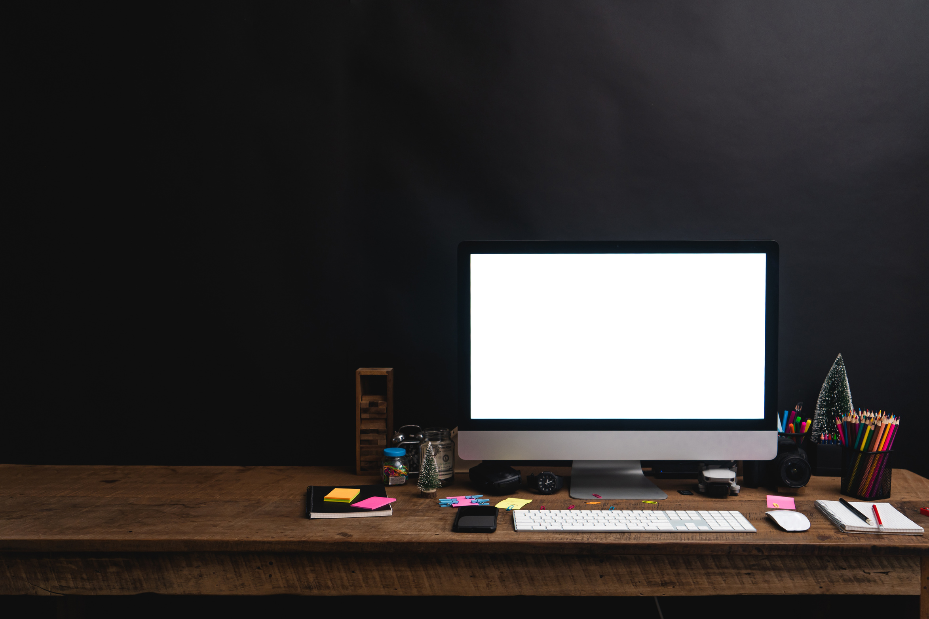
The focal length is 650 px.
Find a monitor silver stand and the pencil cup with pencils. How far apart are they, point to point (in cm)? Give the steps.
Monitor silver stand: at (611, 481), depth ≈ 134.5 cm
Pencil cup with pencils: at (867, 453), depth ≈ 124.6 cm
Gap in the image plane ≈ 47.3 cm
Depth gap = 134.5 - 124.6 = 9.9 cm
Distance = √(gap in the image plane² + depth gap²) = √(47.3² + 9.9²) = 48.3 cm
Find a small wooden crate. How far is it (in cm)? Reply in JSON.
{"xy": [373, 417], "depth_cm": 143.3}
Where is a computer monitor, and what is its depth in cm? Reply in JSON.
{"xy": [617, 354], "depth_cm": 129.7}
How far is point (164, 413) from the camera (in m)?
1.550
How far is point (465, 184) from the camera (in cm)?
153.6
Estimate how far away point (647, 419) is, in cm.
129.3
